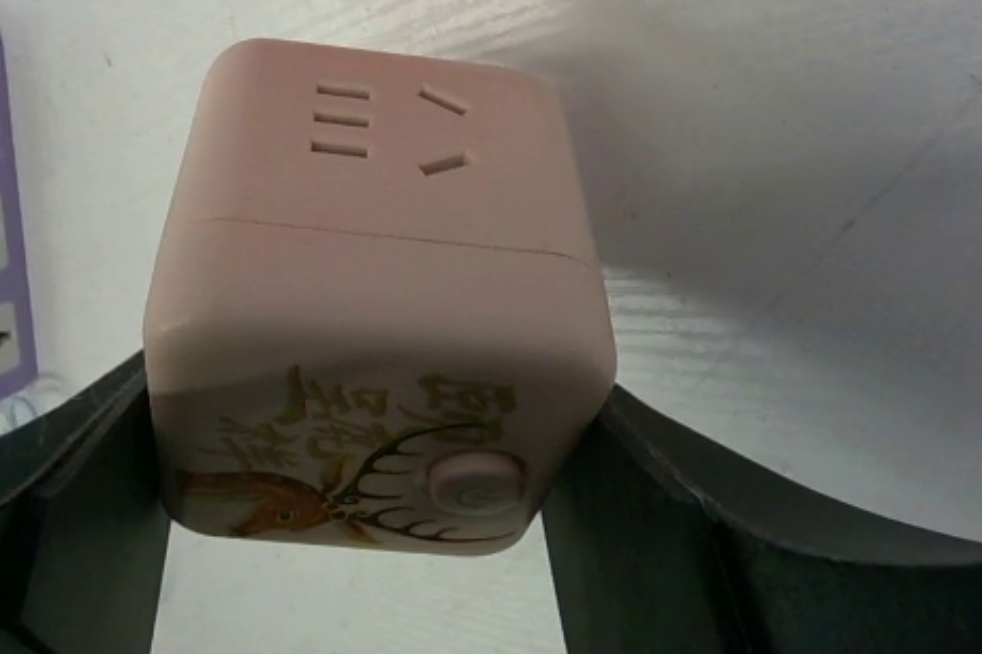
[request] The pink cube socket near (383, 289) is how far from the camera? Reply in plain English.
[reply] In camera coordinates, the pink cube socket near (383, 289) has a depth of 10.1 centimetres.
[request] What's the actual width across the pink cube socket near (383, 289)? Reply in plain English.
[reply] Edge to edge, the pink cube socket near (383, 289) spans 5.7 centimetres.
